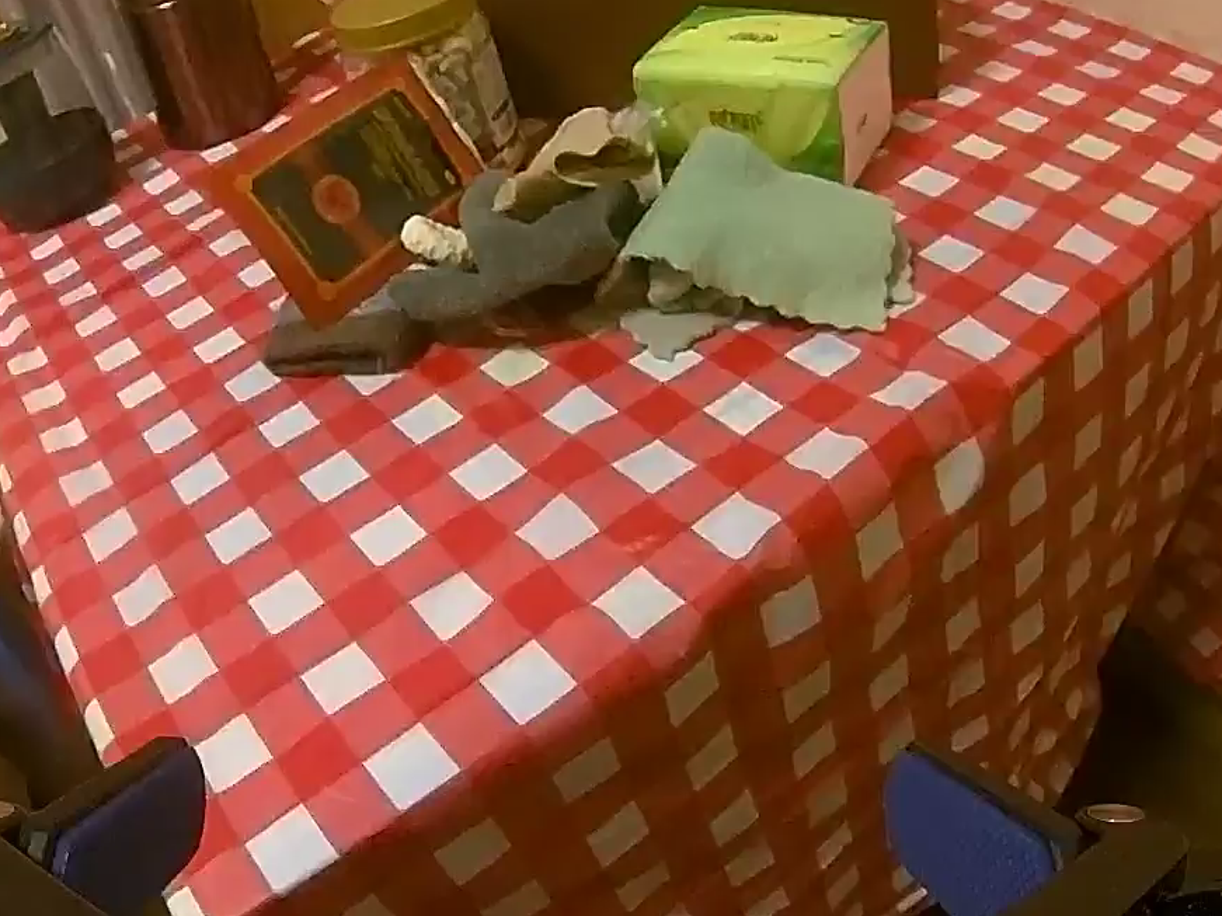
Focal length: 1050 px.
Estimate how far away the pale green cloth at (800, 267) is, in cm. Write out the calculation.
Physical span ~ 13.2 cm
Opposite edges: (654, 200), (892, 309)
Span in the image = sqrt((892 - 654)**2 + (309 - 200)**2) = 262 px
Depth = focal length * physical span / span in the image = 1050 * 13.2 / 262 = 52.9 cm
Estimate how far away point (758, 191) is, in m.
0.52
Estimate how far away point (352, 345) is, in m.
0.54
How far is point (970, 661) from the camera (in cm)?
55.8
